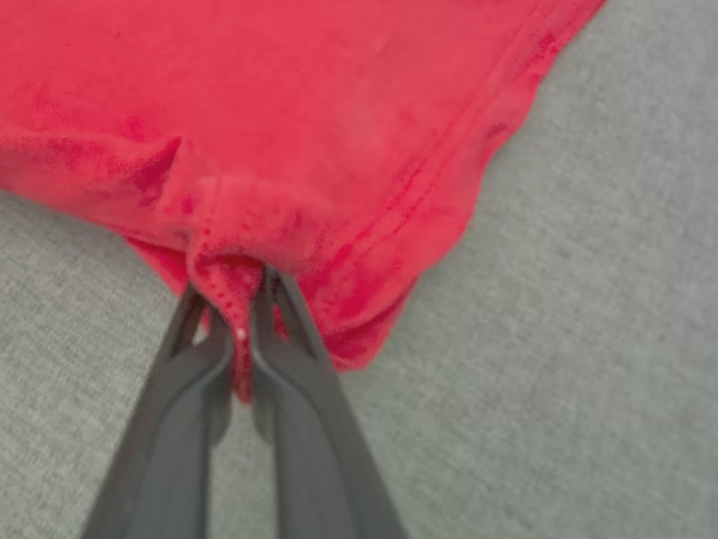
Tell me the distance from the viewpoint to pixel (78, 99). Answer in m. Roughly 0.15 m.
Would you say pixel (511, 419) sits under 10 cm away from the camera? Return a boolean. False
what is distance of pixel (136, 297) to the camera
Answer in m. 0.14 m from the camera.
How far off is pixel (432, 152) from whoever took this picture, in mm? It's about 176 mm away.
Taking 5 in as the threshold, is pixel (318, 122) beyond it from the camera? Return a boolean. True
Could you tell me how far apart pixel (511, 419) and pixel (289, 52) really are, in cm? Somewhere around 12 cm.
